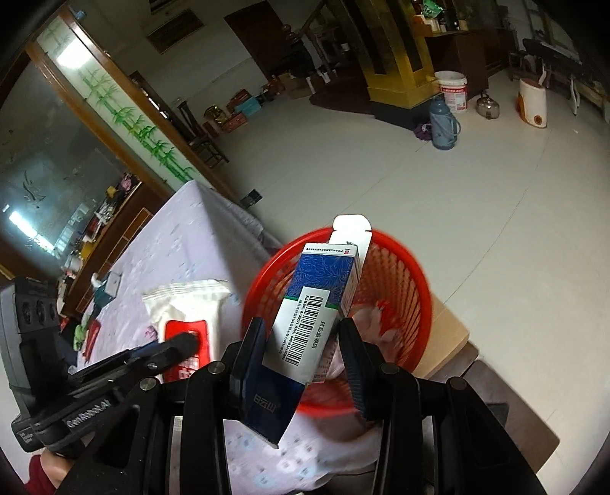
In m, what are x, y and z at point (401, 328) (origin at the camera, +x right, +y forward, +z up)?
(0.122, 0.256, -0.080)

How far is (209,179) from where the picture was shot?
1.203m

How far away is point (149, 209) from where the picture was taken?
1066mm

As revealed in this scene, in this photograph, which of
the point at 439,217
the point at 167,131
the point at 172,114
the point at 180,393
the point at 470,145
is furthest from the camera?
the point at 172,114

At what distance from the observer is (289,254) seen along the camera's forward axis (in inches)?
11.52

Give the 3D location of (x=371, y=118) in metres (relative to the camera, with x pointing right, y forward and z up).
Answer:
(0.669, 1.828, 1.357)

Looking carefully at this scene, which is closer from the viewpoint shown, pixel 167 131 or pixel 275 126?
pixel 167 131

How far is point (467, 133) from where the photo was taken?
1.236 metres

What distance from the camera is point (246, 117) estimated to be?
3548mm

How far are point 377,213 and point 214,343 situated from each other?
49.41 inches

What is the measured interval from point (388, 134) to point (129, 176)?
72.77 inches

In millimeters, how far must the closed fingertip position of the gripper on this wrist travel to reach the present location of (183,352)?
87

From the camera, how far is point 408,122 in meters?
1.465

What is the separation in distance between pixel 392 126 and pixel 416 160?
554 millimetres

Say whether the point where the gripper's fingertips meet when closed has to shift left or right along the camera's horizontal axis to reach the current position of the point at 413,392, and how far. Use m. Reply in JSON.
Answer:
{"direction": "right", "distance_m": 0.038}

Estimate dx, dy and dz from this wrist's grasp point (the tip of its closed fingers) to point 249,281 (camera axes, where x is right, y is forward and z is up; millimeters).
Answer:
(-94, 291, 3)

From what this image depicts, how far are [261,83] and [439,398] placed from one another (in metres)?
5.078

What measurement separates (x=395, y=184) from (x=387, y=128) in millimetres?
748

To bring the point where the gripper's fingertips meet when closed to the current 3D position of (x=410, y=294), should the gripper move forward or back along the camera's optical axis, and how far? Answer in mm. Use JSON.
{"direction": "forward", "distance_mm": 97}

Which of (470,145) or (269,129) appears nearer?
(470,145)

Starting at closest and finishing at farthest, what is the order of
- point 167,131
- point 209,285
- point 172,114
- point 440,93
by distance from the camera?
point 209,285, point 167,131, point 440,93, point 172,114

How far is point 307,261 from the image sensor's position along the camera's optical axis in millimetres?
132

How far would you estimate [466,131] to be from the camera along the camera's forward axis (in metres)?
1.249

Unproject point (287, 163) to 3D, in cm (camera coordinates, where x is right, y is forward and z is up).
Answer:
(-12.2, 198.4, 90.1)

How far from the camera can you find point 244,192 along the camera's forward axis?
80.48 inches

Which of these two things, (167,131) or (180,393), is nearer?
(180,393)

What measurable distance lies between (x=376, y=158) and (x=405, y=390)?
1721 mm
